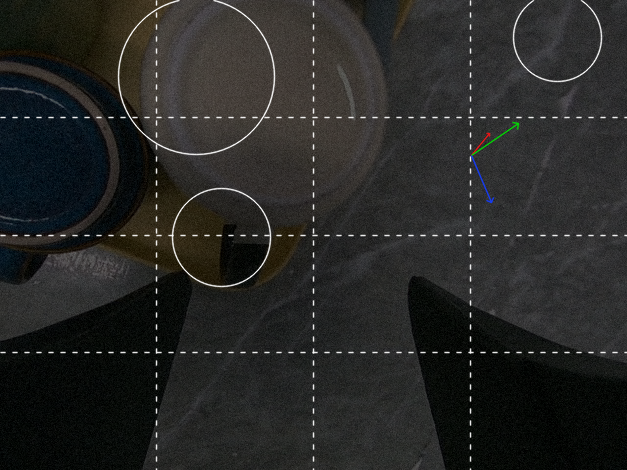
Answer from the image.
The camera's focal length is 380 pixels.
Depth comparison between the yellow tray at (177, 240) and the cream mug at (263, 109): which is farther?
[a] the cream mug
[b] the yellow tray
b
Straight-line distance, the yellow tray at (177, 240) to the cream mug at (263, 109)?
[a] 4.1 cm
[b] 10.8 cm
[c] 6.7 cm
b
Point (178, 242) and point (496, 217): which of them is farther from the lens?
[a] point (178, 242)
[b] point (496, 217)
b
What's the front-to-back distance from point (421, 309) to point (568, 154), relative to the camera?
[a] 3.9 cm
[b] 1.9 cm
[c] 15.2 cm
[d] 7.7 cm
c
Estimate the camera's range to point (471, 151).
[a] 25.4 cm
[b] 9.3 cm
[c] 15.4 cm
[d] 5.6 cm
a
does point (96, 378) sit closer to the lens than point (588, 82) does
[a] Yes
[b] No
a
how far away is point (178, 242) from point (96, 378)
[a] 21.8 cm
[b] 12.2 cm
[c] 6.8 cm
b
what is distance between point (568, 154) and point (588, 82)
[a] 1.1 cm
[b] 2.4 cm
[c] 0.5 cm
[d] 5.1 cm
d
